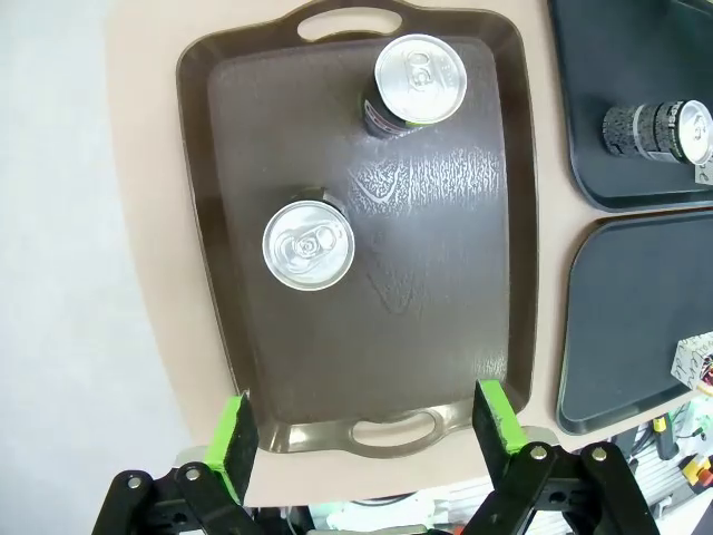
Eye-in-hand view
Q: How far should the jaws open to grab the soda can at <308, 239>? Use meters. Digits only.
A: 0.052
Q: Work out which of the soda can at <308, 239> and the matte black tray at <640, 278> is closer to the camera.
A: soda can
